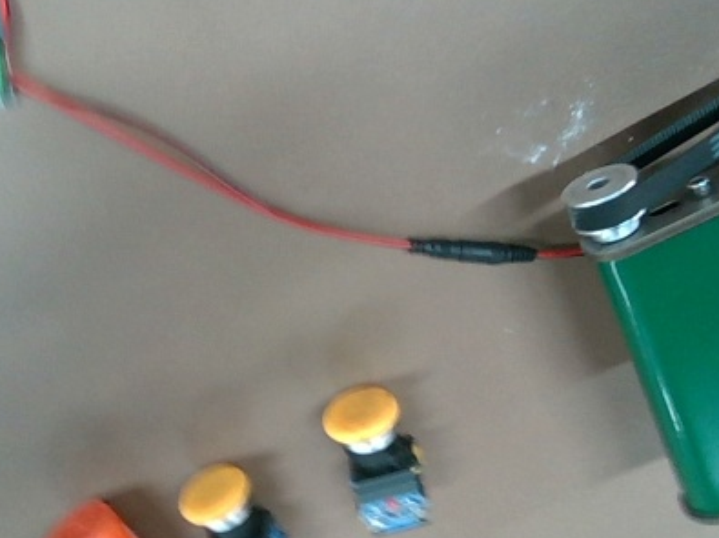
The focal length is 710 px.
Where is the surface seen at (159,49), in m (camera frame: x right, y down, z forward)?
(-0.084, -0.092, 0.297)

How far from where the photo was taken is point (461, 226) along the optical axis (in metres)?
0.341

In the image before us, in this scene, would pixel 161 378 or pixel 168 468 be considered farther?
pixel 168 468

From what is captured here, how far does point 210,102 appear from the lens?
0.307 m

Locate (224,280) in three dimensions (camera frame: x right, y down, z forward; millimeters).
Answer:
(-66, 6, 340)

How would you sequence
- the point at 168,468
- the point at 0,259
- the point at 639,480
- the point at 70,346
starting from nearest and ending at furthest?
1. the point at 0,259
2. the point at 70,346
3. the point at 168,468
4. the point at 639,480

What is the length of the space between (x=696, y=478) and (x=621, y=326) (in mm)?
90

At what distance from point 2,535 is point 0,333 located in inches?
5.46

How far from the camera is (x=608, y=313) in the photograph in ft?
1.201

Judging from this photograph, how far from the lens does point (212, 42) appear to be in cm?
29.8

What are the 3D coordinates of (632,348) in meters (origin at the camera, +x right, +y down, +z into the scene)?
(0.113, 0.033, 0.302)

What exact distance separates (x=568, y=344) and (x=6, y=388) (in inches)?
11.59

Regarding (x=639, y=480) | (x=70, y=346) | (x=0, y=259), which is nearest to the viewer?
(x=0, y=259)

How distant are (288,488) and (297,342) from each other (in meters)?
0.096

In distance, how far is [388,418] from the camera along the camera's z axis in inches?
13.64

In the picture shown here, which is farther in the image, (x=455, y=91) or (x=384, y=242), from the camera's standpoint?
(x=384, y=242)

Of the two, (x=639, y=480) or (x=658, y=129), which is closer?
(x=658, y=129)

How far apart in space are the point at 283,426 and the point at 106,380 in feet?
0.319

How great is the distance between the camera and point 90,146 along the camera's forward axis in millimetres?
309

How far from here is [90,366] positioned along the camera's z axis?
35.1 cm

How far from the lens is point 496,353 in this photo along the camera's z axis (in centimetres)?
37.0

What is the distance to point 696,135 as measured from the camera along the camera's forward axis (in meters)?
0.299
